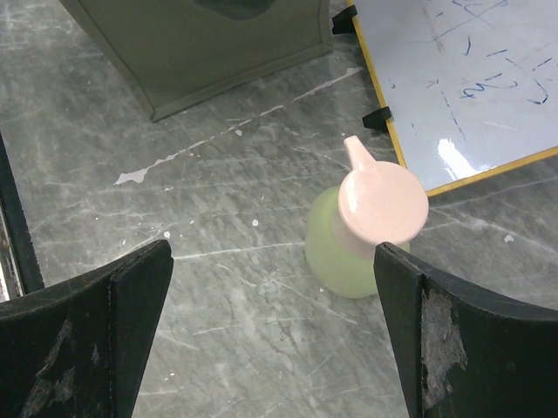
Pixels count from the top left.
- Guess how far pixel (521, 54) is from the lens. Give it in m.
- I'd estimate 0.311 m.
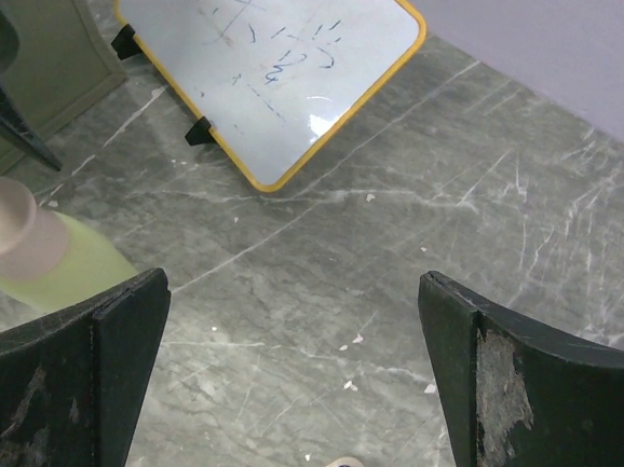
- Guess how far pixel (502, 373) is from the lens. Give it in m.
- I'd estimate 0.089 m.
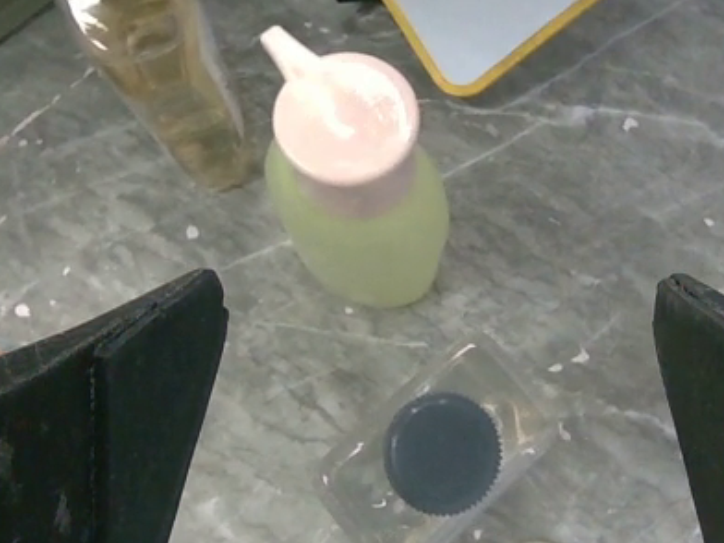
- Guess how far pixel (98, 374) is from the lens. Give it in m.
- I'd estimate 0.104 m.
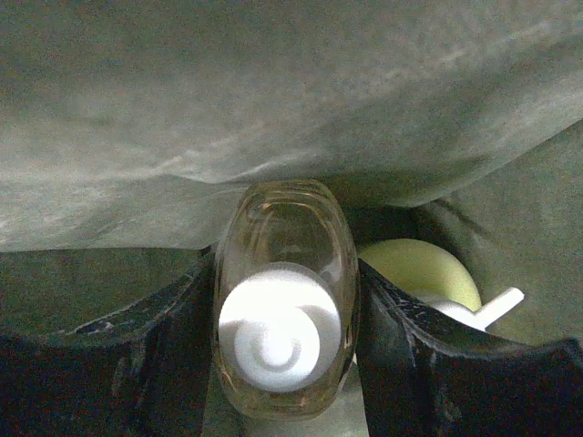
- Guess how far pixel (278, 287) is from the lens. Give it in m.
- I'd estimate 0.093 m.
